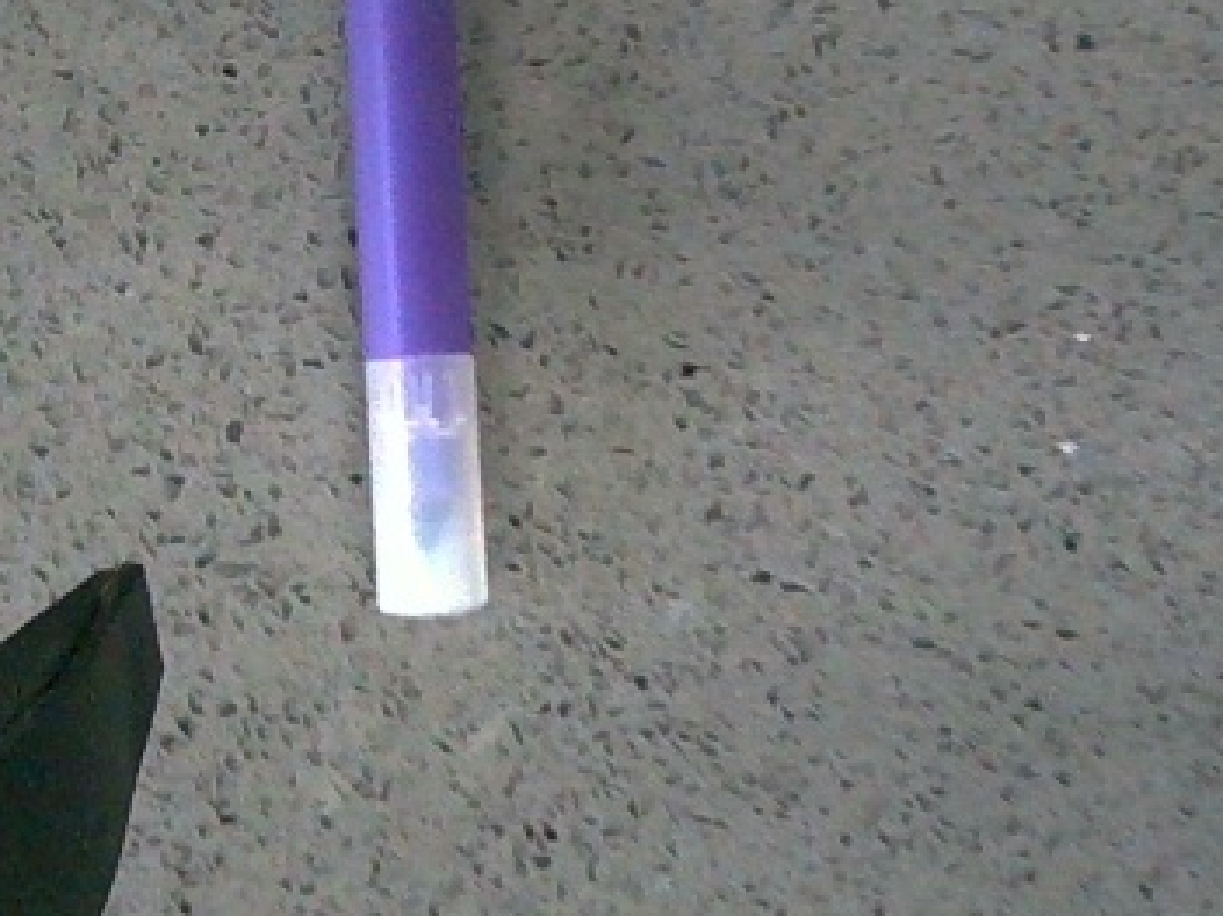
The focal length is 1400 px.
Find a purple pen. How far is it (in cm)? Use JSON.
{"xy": [409, 106], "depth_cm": 19.2}
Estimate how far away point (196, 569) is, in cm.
19.2
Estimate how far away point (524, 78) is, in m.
0.205
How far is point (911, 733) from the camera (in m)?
0.203
